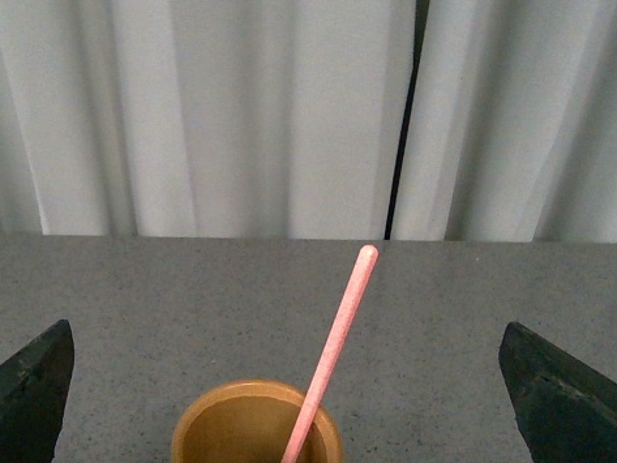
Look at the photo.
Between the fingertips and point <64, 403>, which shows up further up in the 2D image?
the fingertips
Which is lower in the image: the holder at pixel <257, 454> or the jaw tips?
the holder at pixel <257, 454>
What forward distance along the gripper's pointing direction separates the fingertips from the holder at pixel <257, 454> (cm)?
11.7
